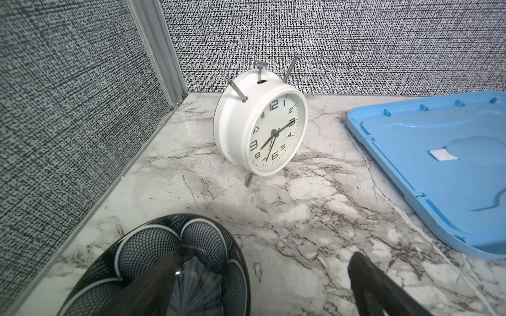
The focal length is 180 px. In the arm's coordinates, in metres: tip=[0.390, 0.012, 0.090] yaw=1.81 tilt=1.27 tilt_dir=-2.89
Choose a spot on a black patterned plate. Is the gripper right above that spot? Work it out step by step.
Black patterned plate: pixel (131, 254)
Where the gripper would land: (261, 300)
Offset right in the picture: about -0.100 m
Offset up in the picture: about 0.021 m
Picture right, in the arm's axes = (cos(yaw), sin(yaw)) = (cos(1.81), sin(1.81)) = (-0.237, 0.972)
Picture up, in the arm's axes = (-sin(yaw), cos(yaw)) = (-0.972, -0.237)
Move = offset right * picture right + offset up * picture up = -0.100 * (-0.237, 0.972) + 0.021 * (-0.972, -0.237) = (0.003, -0.102) m
New position = tip + move = (0.390, 0.012) + (0.003, -0.102) = (0.393, -0.090) m
Distance to move = sqrt(0.003^2 + (-0.102)^2) = 0.102 m
Lined up (within 0.02 m)? 0.102 >= 0.02, so no
